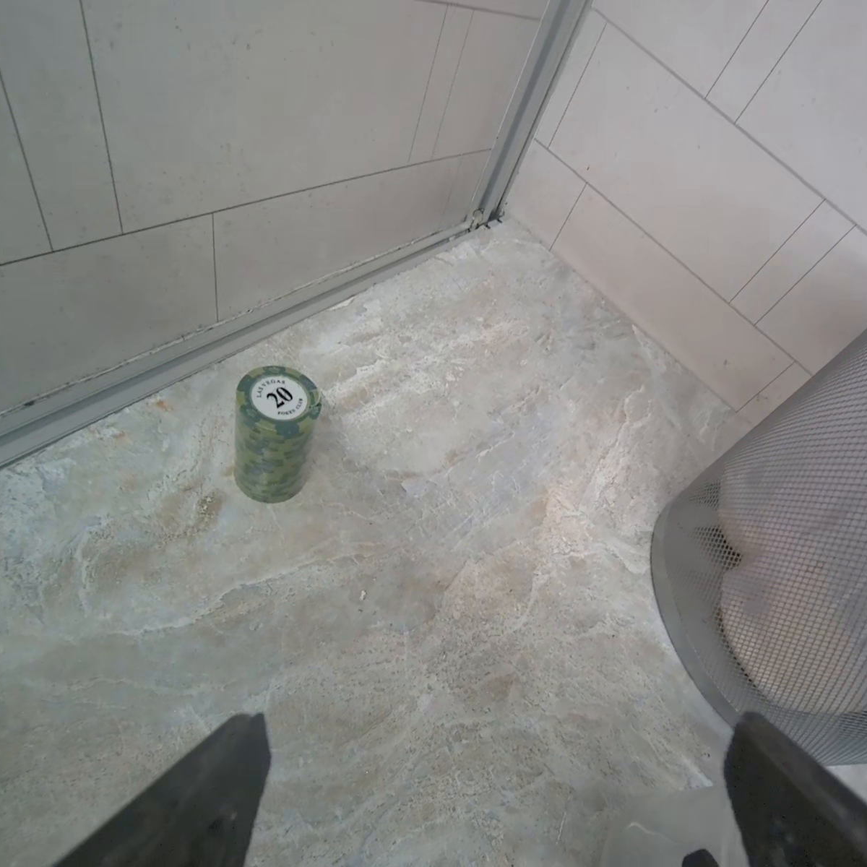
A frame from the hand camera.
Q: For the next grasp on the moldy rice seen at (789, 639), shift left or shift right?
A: right
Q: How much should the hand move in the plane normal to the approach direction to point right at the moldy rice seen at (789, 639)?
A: right by 0.198m, down by 0.162m
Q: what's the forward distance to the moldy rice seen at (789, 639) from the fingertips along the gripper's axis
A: 0.175m
